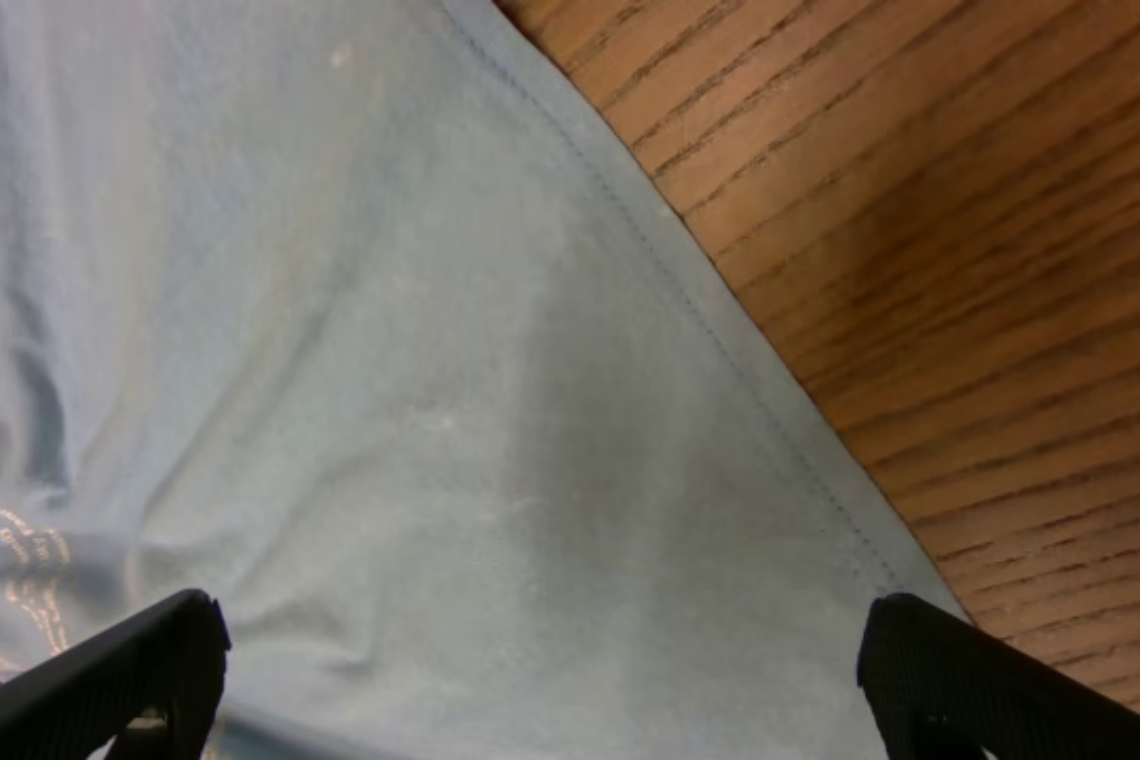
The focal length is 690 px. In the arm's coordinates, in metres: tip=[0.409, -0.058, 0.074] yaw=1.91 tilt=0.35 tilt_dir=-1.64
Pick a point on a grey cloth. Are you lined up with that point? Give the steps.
Grey cloth: pixel (349, 376)
Where the gripper would land: (650, 428)
Offset right in the picture ≈ -0.087 m
Offset up in the picture ≈ 0.004 m
Picture right, in the arm's axes = (cos(yaw), sin(yaw)) = (cos(1.91), sin(1.91)) = (-0.333, 0.943)
Picture up, in the arm's axes = (-sin(yaw), cos(yaw)) = (-0.943, -0.333)
Move = offset right × picture right + offset up × picture up = -0.087 × (-0.333, 0.943) + 0.004 × (-0.943, -0.333) = (0.025, -0.083) m
Target = tip + move = (0.409, -0.058) + (0.025, -0.083) = (0.434, -0.141) m
Length of the move = √(0.025² + (-0.083)²) = 0.087 m
Lined up (within 0.02 m)? 0.087 ≥ 0.02, so no
